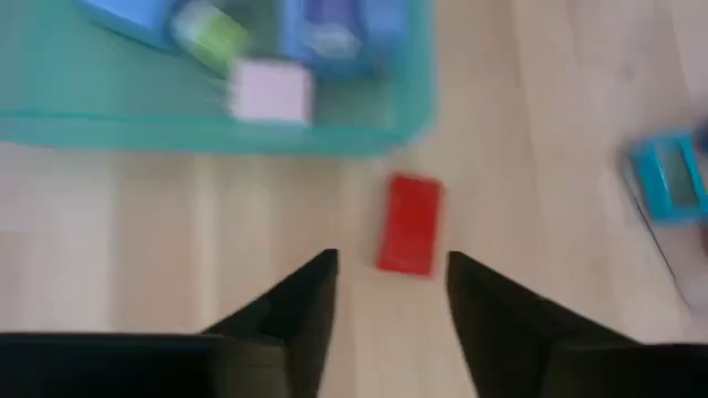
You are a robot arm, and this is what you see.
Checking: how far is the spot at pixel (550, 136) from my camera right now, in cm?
26.9

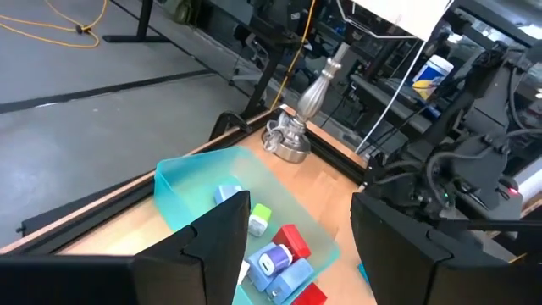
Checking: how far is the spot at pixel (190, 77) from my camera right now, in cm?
262.2

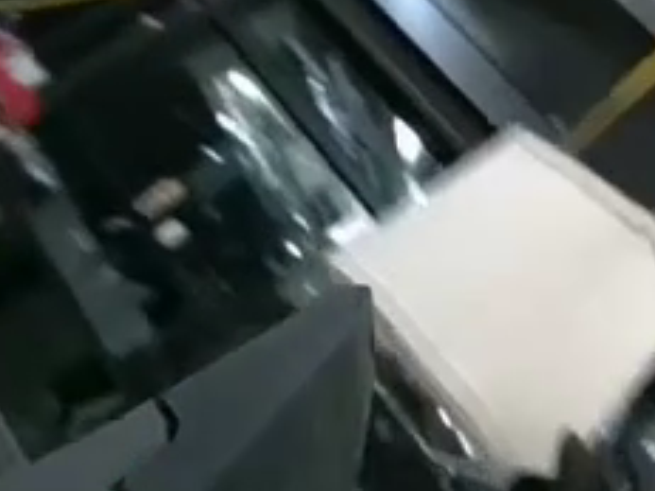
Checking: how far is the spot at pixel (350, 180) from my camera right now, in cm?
373.7

